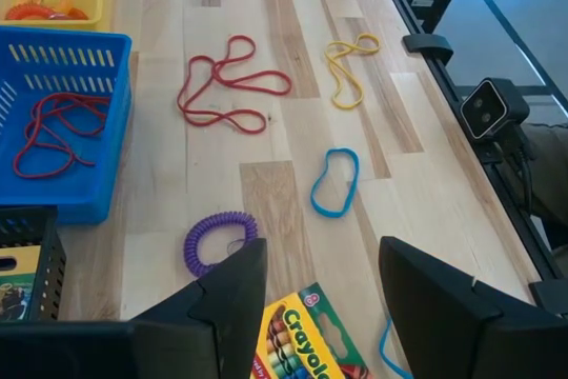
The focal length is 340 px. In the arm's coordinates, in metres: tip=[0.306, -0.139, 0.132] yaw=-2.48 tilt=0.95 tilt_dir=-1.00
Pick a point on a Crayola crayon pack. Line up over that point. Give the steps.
Crayola crayon pack: pixel (298, 354)
Where the gripper would land: (287, 337)
Gap right in the image ≈ 0.007 m
Gap up in the image ≈ -0.009 m
Image right, in the arm's axes = (cos(yaw), sin(yaw)) = (cos(-2.48), sin(-2.48)) = (-0.789, -0.614)
Image up, in the arm's axes = (-sin(yaw), cos(yaw)) = (0.614, -0.789)
Move = gap right · image right + gap up · image up = 0.007 · (-0.789, -0.614) + (-0.009) · (0.614, -0.789) = (-0.011, 0.003) m
Target = tip + move = (0.306, -0.139) + (-0.011, 0.003) = (0.295, -0.136) m
Length of the move = √((-0.011)² + 0.003²) = 0.011 m
Lined up already (within 0.02 m)? 0.011 < 0.02, so yes
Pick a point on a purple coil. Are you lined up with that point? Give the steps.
Purple coil: pixel (225, 219)
Where the gripper would land: (287, 337)
Gap right in the image ≈ -0.048 m
Gap up in the image ≈ 0.083 m
Image right, in the arm's axes = (cos(yaw), sin(yaw)) = (cos(-2.48), sin(-2.48)) = (-0.789, -0.614)
Image up, in the arm's axes = (-sin(yaw), cos(yaw)) = (0.614, -0.789)
Move = gap right · image right + gap up · image up = -0.048 · (-0.789, -0.614) + 0.083 · (0.614, -0.789) = (0.089, -0.036) m
Target = tip + move = (0.306, -0.139) + (0.089, -0.036) = (0.395, -0.175) m
Length of the move = √(0.089² + (-0.036)²) = 0.096 m
Lined up (within 0.02 m)? 0.096 ≥ 0.02, so no
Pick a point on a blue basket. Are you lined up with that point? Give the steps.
Blue basket: pixel (47, 61)
Where the gripper would land: (287, 337)
Gap right in the image ≈ -0.203 m
Gap up in the image ≈ 0.197 m
Image right, in the arm's axes = (cos(yaw), sin(yaw)) = (cos(-2.48), sin(-2.48)) = (-0.789, -0.614)
Image up, in the arm's axes = (-sin(yaw), cos(yaw)) = (0.614, -0.789)
Move = gap right · image right + gap up · image up = -0.203 · (-0.789, -0.614) + 0.197 · (0.614, -0.789) = (0.281, -0.031) m
Target = tip + move = (0.306, -0.139) + (0.281, -0.031) = (0.587, -0.170) m
Length of the move = √(0.281² + (-0.031)²) = 0.283 m
Lined up (within 0.02 m)? 0.283 ≥ 0.02, so no
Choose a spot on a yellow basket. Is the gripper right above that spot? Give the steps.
Yellow basket: pixel (99, 17)
Where the gripper would land: (287, 337)
Gap right in the image ≈ -0.164 m
Gap up in the image ≈ 0.227 m
Image right, in the arm's axes = (cos(yaw), sin(yaw)) = (cos(-2.48), sin(-2.48)) = (-0.789, -0.614)
Image up, in the arm's axes = (-sin(yaw), cos(yaw)) = (0.614, -0.789)
Move = gap right · image right + gap up · image up = -0.164 · (-0.789, -0.614) + 0.227 · (0.614, -0.789) = (0.269, -0.078) m
Target = tip + move = (0.306, -0.139) + (0.269, -0.078) = (0.575, -0.217) m
Length of the move = √(0.269² + (-0.078)²) = 0.280 m
Lined up (within 0.02 m)? 0.280 ≥ 0.02, so no
